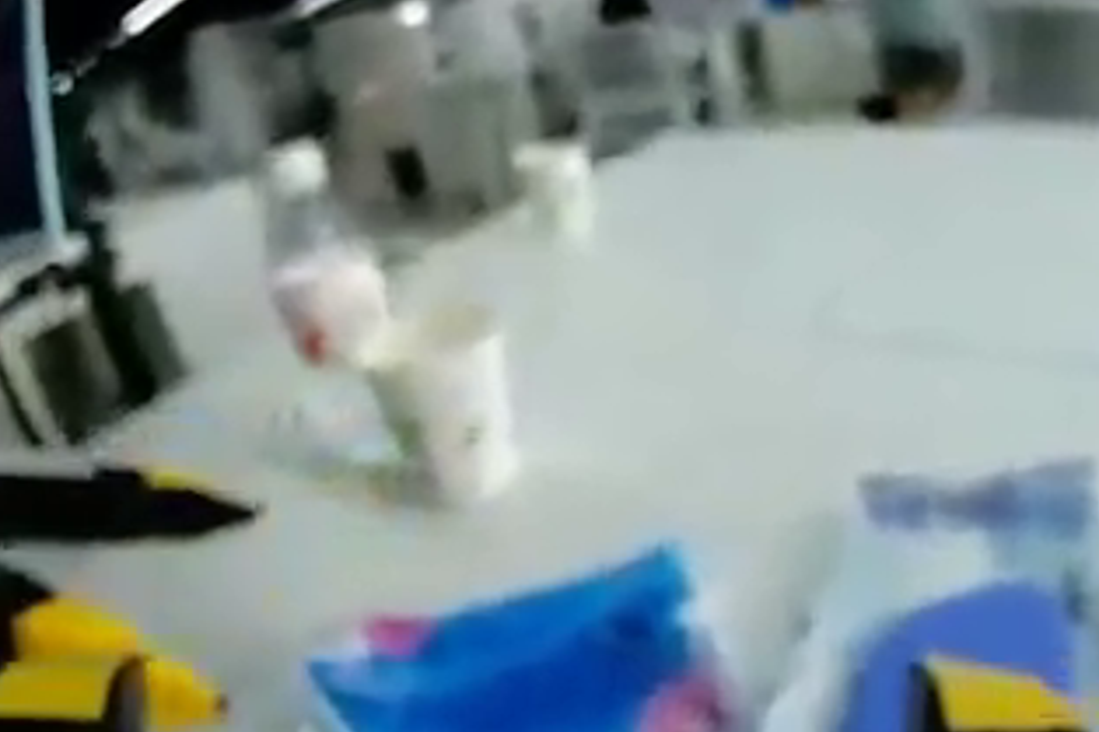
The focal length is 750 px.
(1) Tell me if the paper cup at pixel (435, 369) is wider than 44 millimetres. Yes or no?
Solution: yes
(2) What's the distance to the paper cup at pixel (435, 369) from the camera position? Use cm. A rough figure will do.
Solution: 32 centimetres
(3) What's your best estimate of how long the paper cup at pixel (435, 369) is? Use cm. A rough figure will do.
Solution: 10 centimetres
